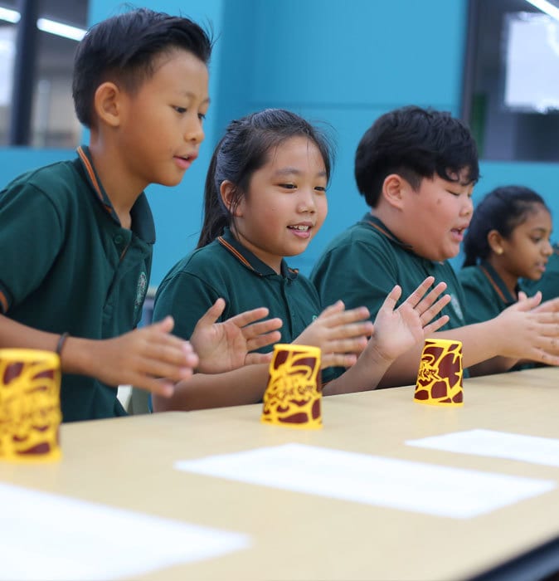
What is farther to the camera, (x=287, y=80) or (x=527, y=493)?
(x=287, y=80)

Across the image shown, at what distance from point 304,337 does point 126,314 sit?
376 millimetres

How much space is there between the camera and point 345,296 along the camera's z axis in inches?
80.7

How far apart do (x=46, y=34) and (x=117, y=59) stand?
4.61 m

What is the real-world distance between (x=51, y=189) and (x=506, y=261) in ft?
6.30

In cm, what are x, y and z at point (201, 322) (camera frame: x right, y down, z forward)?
(-13, 5, 141)

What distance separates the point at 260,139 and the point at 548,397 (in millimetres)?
826

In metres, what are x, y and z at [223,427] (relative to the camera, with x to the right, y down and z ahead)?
(-0.07, 0.18, 1.09)

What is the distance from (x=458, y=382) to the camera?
1505 millimetres

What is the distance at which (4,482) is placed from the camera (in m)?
0.74

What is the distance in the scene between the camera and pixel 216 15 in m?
4.41

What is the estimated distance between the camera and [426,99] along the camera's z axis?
4230mm

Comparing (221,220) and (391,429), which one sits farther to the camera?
(221,220)

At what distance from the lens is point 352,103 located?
14.6ft

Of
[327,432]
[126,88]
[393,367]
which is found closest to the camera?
[327,432]

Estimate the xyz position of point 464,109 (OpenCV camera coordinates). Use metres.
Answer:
(0.91, -0.89, 4.15)

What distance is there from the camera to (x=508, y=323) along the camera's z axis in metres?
1.90

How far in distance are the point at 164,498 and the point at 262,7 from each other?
13.9 feet

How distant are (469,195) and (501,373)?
490mm

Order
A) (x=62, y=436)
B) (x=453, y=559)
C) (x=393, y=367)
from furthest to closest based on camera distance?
(x=393, y=367), (x=62, y=436), (x=453, y=559)

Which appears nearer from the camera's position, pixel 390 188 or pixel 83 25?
pixel 390 188

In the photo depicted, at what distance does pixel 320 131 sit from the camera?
2018 mm

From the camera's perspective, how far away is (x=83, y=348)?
3.65 feet
